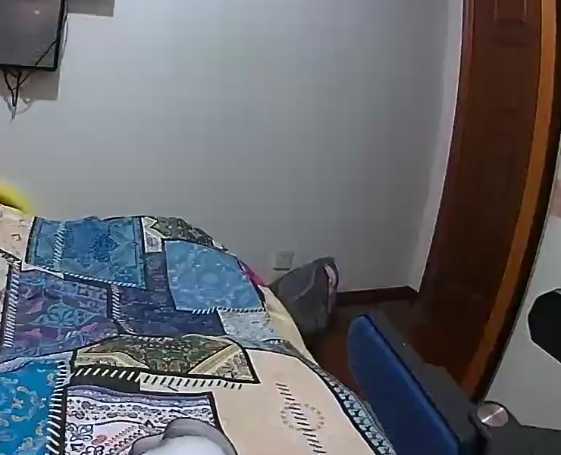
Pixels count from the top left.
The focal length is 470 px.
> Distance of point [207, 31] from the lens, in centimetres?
163 cm
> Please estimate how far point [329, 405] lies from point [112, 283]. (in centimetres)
54 cm
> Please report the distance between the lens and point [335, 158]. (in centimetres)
206 cm
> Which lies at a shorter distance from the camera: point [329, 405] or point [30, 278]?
point [329, 405]
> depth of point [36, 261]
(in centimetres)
85 cm
